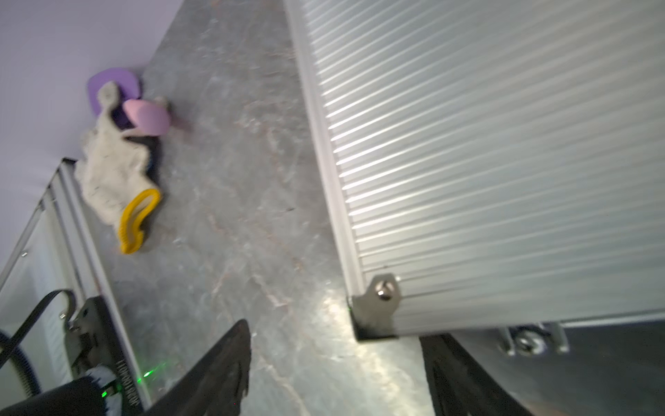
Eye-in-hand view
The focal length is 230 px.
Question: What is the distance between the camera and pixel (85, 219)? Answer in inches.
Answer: About 11.5 inches.

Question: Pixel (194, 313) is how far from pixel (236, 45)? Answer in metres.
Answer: About 0.225 metres.

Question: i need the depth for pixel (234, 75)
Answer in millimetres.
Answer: About 210 millimetres.

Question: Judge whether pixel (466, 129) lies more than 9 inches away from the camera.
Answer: No.

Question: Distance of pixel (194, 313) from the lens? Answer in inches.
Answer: About 7.7 inches.

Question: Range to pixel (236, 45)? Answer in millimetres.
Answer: About 214 millimetres.

